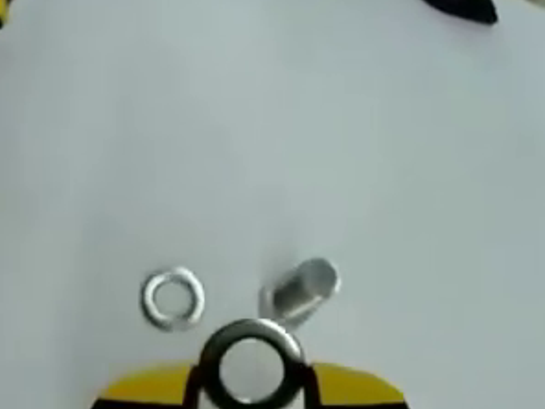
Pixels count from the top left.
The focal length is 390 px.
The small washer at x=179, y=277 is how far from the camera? 8.3 in.
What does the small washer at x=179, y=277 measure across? 1.3 in.
